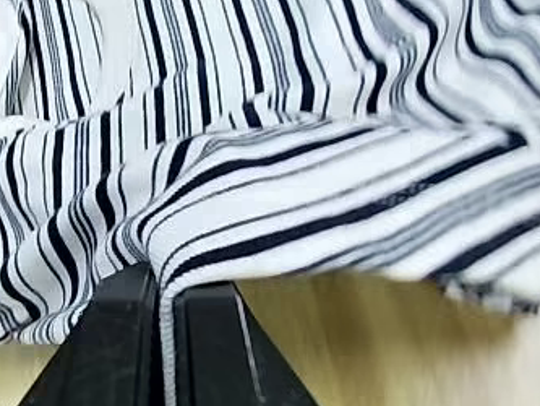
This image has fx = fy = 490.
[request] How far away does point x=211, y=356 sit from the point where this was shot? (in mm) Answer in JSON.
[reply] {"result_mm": 66}
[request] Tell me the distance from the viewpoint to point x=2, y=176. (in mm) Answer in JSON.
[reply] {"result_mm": 171}
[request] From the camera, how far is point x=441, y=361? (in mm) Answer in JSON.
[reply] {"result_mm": 133}
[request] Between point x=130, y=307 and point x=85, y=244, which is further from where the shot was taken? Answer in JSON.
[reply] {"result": "point x=85, y=244"}
